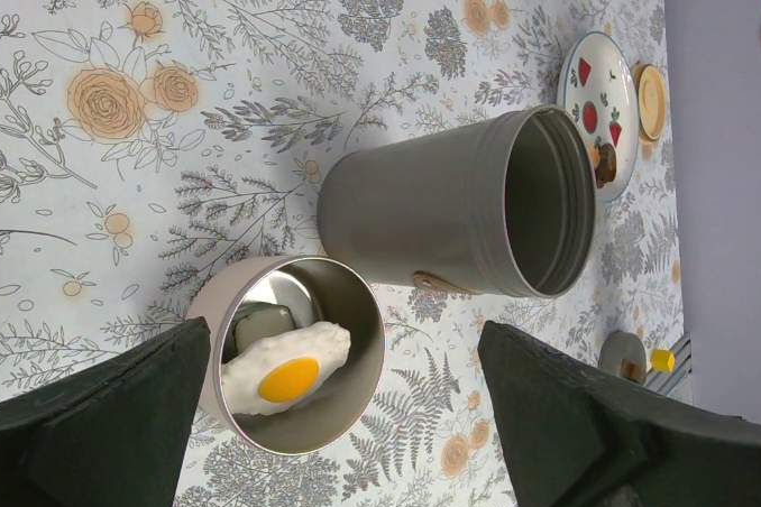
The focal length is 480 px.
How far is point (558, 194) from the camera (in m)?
0.31
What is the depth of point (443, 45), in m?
0.43
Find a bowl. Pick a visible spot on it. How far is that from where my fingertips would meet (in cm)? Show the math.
Where the fingertips would meet: pixel (346, 335), depth ≈ 14.9 cm
Bowl: pixel (306, 283), depth ≈ 33.8 cm
Forward = object depth − fingertip depth = 33.8 − 14.9 = 18.9 cm
Right of the fingertips ≈ -3.1 cm
Down from the fingertips ≈ -1.3 cm
Distance = √(forward² + right² + down²) = √(18.9² + (-3.1)² + (-1.3)²) = 19.2 cm
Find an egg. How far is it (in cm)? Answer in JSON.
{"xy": [280, 370], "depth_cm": 28.1}
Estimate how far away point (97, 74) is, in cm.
26.0
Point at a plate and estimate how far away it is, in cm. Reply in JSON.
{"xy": [597, 98], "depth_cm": 60.7}
